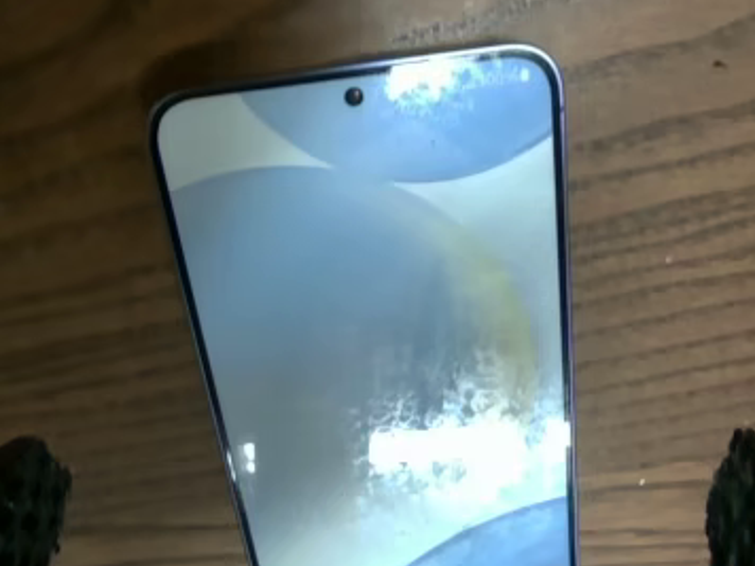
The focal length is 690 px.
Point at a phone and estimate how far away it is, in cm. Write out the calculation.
Position in the image: (363, 177)
Endpoints: (195, 339), (568, 328)
Size in the image = sqrt((568 - 195)**2 + (339 - 328)**2) = 373 px
Real size ~ 7.6 cm
Depth = focal length * real size / size in the image = 690 * 7.6 / 373 = 14.1 cm
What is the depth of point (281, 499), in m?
0.151
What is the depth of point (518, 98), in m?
0.126
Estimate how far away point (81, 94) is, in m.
0.128
